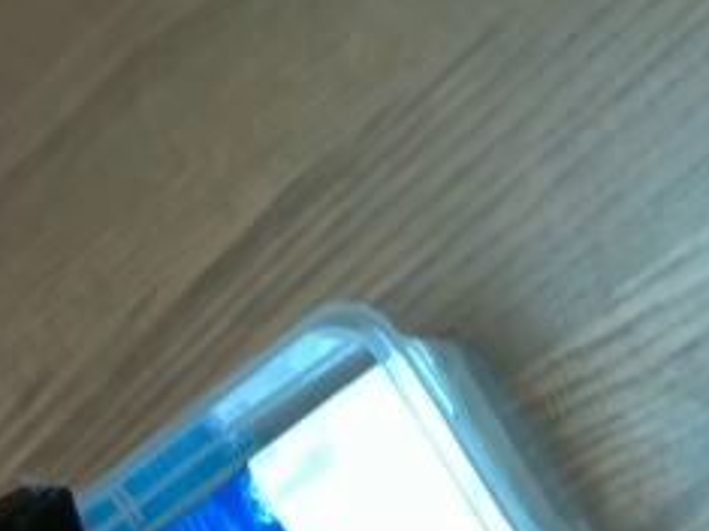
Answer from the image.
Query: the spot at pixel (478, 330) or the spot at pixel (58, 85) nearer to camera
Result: The spot at pixel (478, 330)
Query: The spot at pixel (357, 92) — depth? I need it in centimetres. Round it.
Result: 42 cm
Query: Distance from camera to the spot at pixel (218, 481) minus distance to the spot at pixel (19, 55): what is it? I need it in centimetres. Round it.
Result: -11 cm
